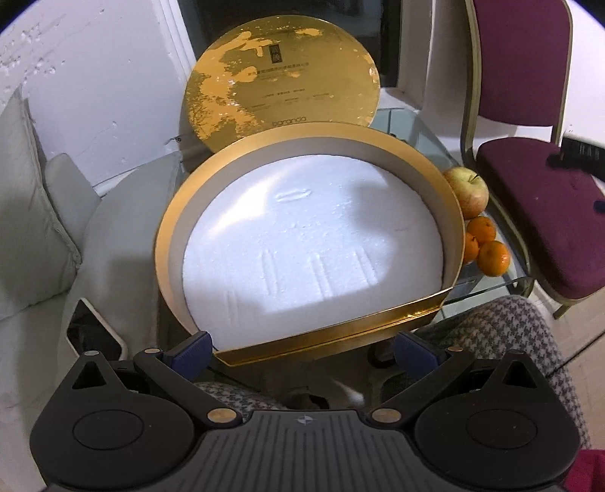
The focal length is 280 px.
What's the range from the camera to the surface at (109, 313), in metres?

Roughly 0.355 metres.

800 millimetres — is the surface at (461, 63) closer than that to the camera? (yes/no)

Yes.

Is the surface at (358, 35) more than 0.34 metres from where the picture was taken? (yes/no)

Yes.

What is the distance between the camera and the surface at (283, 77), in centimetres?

Roughly 41.1 centimetres.

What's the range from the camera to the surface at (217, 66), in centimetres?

Roughly 40.3 centimetres.

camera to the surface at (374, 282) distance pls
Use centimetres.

Roughly 31.4 centimetres.

